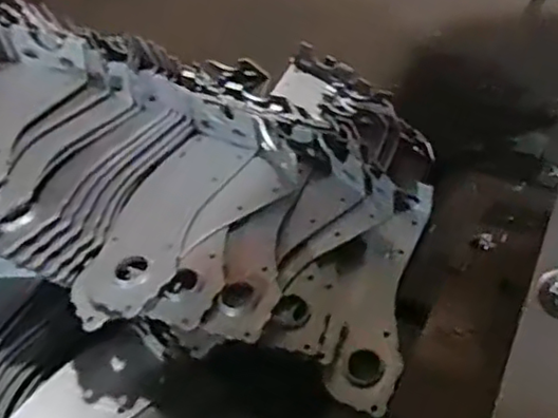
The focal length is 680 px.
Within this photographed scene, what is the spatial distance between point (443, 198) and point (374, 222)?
3.11 inches

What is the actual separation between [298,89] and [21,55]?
245 mm

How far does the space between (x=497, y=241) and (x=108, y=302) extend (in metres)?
0.271

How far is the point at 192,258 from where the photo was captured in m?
0.481

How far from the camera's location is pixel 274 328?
0.463 metres

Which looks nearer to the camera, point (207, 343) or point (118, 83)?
point (207, 343)

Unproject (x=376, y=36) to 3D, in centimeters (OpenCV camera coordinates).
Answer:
(13.5, -23.9, 91.6)

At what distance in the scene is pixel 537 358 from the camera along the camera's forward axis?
0.329m

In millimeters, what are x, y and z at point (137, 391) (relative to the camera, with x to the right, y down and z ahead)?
(-97, 129, 523)

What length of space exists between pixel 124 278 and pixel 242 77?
286mm

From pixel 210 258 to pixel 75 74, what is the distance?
20.7 cm

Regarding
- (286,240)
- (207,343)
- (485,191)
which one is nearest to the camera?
(207,343)

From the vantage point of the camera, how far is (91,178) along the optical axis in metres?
0.519

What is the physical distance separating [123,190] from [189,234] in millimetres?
73

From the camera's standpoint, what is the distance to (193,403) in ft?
1.710

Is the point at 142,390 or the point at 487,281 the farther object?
the point at 142,390

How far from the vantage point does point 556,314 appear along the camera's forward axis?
1.162 feet

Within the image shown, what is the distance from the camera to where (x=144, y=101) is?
0.565m

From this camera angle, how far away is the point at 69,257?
1.585 feet

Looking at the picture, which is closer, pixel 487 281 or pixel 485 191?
pixel 487 281

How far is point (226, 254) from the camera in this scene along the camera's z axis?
1.601 feet

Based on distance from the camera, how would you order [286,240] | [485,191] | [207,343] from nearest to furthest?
[207,343], [286,240], [485,191]

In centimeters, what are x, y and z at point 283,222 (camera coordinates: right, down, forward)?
(0.5, 0.9, 51.1)
